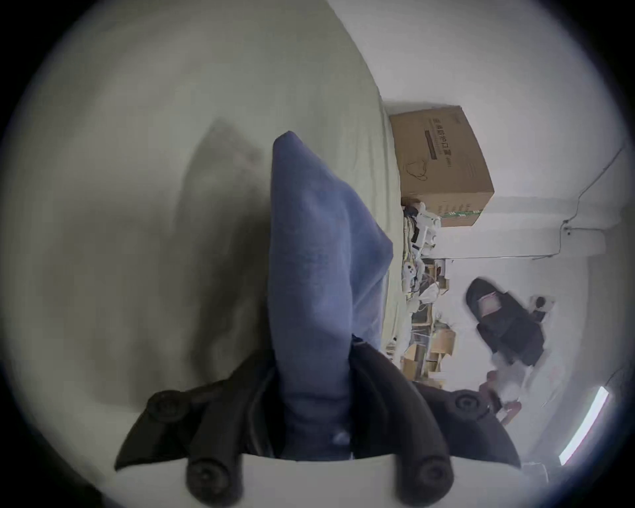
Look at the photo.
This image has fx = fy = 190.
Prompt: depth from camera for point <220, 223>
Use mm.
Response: Roughly 81 mm.

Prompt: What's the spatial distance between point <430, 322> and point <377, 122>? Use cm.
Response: approx 273.7 cm

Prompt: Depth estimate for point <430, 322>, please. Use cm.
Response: 230.4 cm or so.

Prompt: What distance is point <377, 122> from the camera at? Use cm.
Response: Approximately 44.0 cm.

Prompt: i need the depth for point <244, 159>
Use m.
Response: Roughly 0.089 m from the viewpoint.

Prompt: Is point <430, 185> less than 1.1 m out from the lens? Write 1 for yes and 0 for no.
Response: 1

